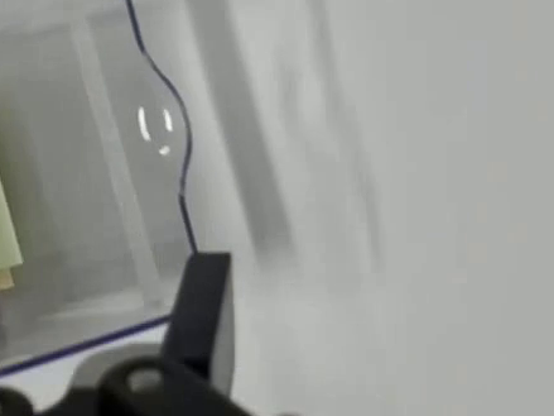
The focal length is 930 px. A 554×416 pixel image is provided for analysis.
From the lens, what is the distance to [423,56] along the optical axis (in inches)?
10.71

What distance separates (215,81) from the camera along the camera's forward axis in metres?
0.296

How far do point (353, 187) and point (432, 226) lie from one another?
0.027m

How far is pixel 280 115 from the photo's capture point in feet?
0.950

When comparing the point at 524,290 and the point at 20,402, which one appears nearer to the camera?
the point at 20,402

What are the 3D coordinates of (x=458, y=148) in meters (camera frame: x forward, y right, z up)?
(0.272, 0.054, 0.018)

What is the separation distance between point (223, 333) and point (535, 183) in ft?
0.498

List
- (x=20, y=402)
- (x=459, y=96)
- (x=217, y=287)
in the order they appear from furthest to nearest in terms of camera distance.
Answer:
(x=459, y=96) > (x=217, y=287) > (x=20, y=402)

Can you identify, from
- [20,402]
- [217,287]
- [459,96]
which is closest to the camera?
[20,402]

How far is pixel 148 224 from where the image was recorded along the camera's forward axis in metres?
0.309

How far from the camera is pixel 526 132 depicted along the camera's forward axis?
0.264 meters

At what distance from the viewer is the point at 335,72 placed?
28.2 centimetres

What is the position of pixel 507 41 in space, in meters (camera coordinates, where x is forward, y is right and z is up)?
(0.263, 0.067, 0.048)

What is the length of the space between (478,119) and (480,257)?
0.041 m

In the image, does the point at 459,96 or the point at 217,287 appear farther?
the point at 459,96

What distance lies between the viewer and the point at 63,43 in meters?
0.313

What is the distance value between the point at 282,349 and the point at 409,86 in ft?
0.306

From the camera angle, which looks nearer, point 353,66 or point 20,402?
point 20,402

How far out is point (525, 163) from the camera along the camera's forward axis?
266 millimetres

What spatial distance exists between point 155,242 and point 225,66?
63 mm

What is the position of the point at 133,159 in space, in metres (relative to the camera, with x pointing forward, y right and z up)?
(0.309, -0.047, 0.016)

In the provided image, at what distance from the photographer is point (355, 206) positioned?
28.5 centimetres
